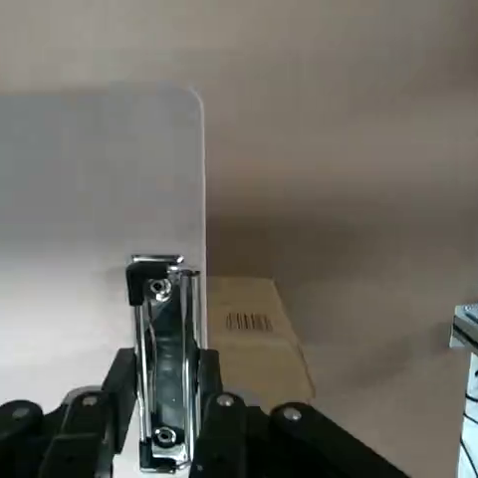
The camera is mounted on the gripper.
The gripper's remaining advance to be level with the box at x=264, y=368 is 24.0 centimeters.
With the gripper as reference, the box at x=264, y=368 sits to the right.
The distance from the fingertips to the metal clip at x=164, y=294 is 3.3 centimeters.
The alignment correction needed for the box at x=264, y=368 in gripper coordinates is 8.3 centimeters to the right and 11.2 centimeters down.
